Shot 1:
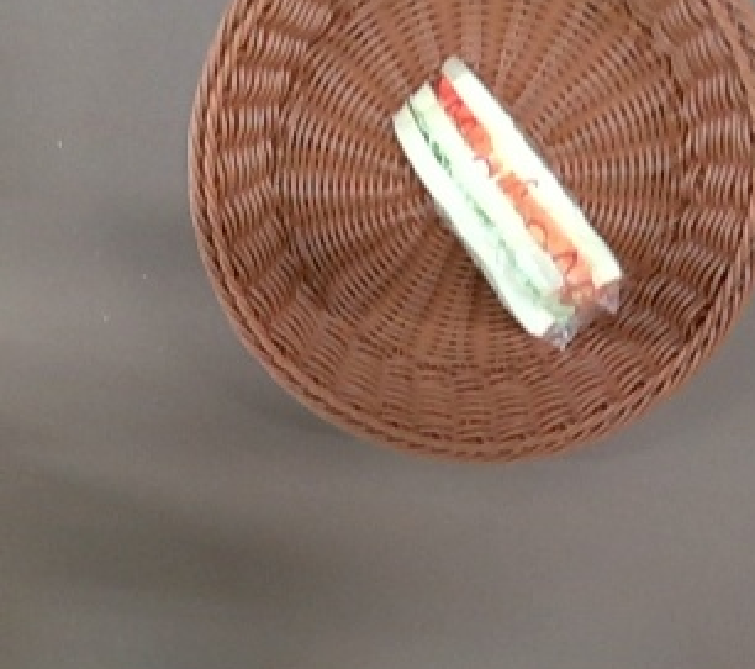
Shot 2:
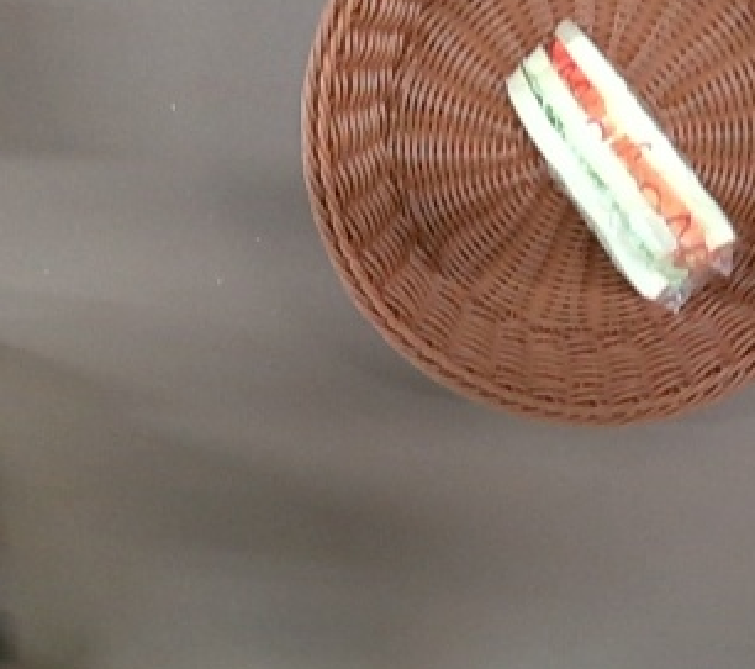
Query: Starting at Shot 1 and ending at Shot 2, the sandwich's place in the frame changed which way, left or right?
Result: right
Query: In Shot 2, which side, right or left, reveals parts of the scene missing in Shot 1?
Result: left
